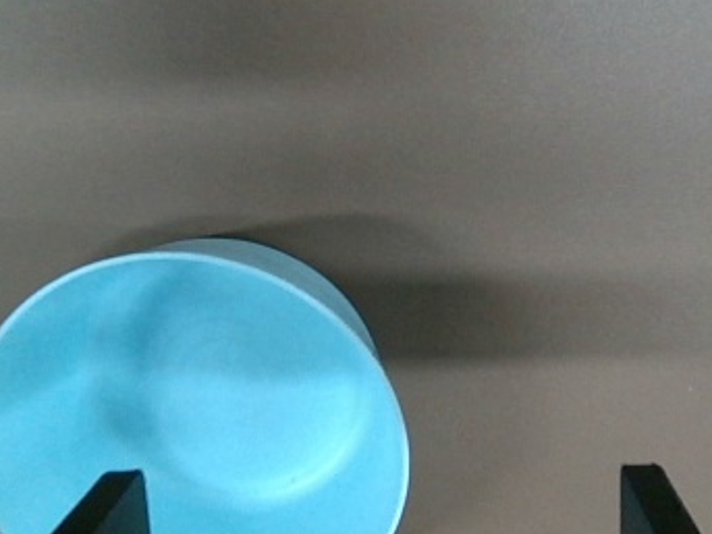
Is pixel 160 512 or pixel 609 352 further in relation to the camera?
pixel 160 512

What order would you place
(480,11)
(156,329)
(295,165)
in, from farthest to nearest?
(156,329) → (295,165) → (480,11)

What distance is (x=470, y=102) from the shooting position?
22.6cm

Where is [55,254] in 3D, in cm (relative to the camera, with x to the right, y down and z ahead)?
(-9.1, -0.4, 25.7)

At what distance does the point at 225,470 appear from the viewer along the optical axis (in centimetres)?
27.4

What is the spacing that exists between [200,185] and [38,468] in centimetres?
9.5

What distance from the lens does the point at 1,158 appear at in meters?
0.247

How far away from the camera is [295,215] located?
24.4cm

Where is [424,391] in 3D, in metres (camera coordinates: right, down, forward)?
(0.022, 0.039, 0.261)

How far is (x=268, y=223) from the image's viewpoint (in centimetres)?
24.6

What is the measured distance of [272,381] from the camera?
26.2cm

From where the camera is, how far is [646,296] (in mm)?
241

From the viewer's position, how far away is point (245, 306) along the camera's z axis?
25.5cm

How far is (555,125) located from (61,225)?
0.496 ft

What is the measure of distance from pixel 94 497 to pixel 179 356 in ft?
0.387

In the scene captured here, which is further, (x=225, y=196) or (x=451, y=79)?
(x=225, y=196)

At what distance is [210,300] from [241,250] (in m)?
0.031

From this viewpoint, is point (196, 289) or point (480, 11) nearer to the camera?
point (480, 11)

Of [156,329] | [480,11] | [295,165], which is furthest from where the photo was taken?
[156,329]

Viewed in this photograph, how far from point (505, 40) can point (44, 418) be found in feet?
0.573

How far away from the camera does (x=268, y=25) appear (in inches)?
8.83

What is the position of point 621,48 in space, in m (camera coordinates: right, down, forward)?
(0.075, -0.061, 0.215)

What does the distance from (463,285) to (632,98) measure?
2.95 inches
